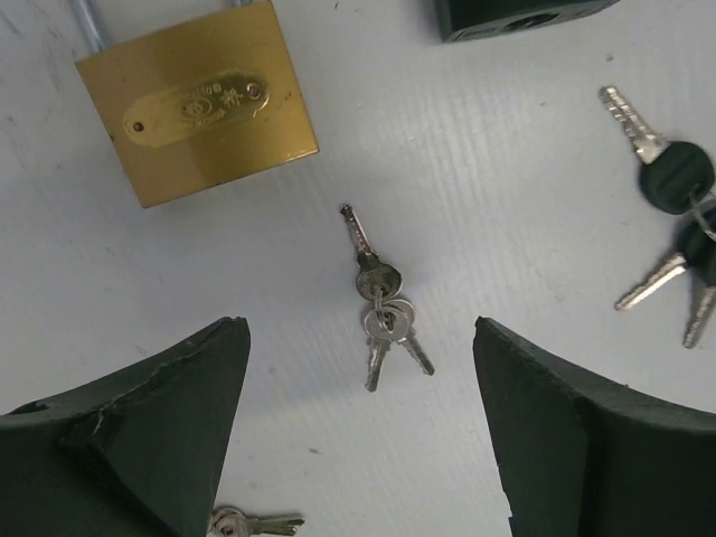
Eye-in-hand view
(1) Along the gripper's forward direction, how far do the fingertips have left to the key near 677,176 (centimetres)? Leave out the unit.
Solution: 6.1
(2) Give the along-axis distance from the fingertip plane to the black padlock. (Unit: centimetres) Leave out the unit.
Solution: 6.5
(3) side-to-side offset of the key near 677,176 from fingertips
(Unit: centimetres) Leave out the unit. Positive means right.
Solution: 12.7
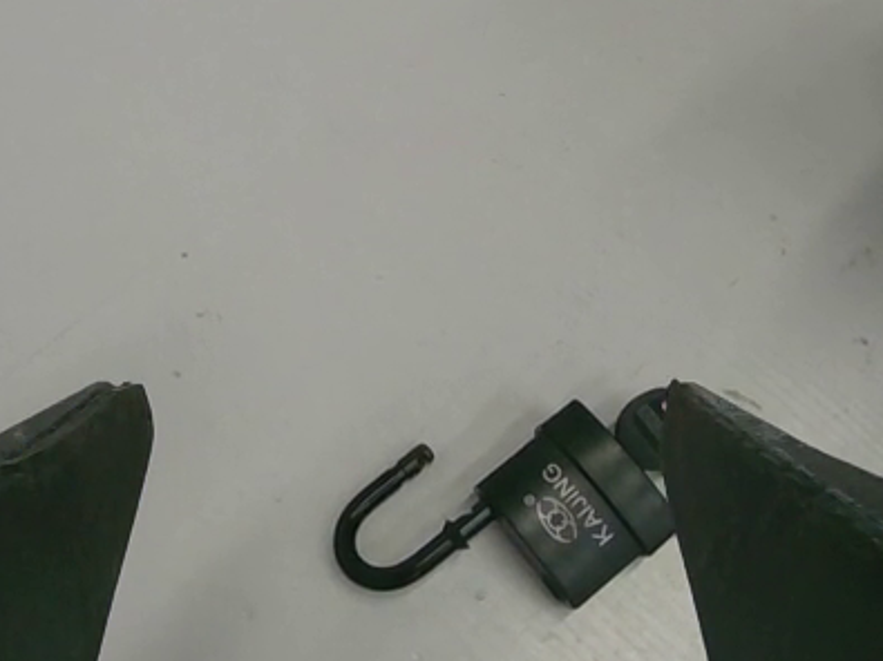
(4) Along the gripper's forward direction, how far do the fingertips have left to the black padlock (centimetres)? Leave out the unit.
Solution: 5.4
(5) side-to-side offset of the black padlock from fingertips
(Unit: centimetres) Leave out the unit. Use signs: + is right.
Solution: 6.0
